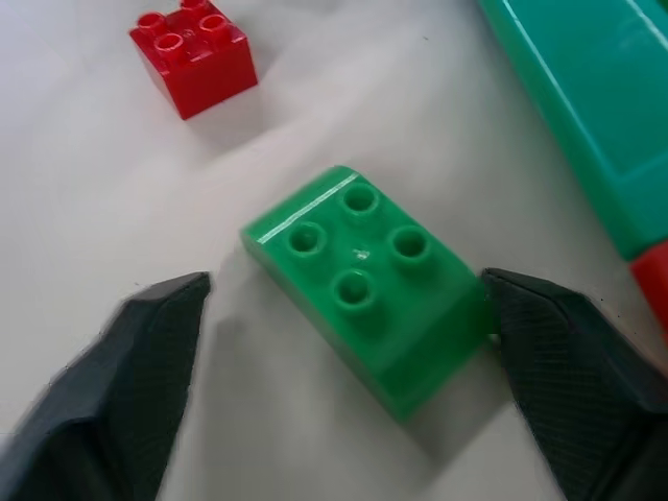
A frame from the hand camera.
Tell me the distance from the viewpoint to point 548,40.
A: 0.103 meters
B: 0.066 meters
A
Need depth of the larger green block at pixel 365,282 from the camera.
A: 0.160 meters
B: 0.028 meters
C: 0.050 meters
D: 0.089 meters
D
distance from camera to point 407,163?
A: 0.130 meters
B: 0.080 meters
A
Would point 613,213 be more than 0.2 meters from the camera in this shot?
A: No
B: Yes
A
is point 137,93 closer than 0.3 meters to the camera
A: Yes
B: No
A
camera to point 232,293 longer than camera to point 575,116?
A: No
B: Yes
B
